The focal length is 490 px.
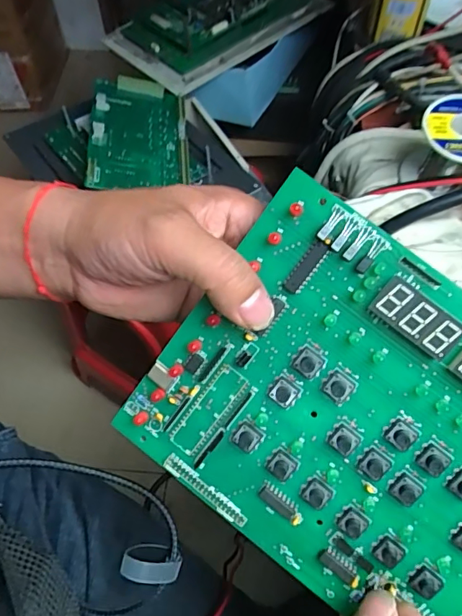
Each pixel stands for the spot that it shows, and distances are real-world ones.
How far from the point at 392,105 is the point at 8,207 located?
1.359 ft

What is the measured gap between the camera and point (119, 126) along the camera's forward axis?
0.620 meters

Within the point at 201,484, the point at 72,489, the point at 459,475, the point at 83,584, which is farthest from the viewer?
the point at 72,489

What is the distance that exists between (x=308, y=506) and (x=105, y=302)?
0.147 m

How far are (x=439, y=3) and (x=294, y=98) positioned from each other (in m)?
0.268

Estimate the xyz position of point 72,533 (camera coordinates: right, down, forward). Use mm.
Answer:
(-118, 169, 366)

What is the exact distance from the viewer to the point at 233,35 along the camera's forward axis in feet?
2.369

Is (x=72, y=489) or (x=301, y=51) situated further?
(x=301, y=51)

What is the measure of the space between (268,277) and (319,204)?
1.62 inches

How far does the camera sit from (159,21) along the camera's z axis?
75.6 centimetres

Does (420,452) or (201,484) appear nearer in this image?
(420,452)

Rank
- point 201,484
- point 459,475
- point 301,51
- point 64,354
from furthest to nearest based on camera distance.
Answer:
point 64,354
point 301,51
point 201,484
point 459,475

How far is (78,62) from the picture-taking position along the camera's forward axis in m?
1.555

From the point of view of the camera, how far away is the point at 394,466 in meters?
0.228

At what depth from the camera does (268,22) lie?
2.482ft

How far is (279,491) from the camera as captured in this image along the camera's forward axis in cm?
24.3

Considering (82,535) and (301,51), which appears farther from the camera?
(301,51)

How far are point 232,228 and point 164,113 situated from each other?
474 mm

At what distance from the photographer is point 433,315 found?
0.695ft

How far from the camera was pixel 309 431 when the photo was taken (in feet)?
0.781

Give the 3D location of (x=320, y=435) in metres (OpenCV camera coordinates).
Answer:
(0.044, 0.062, 0.236)

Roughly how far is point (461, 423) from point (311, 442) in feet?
0.226

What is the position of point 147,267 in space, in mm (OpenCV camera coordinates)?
(-37, -18, 222)
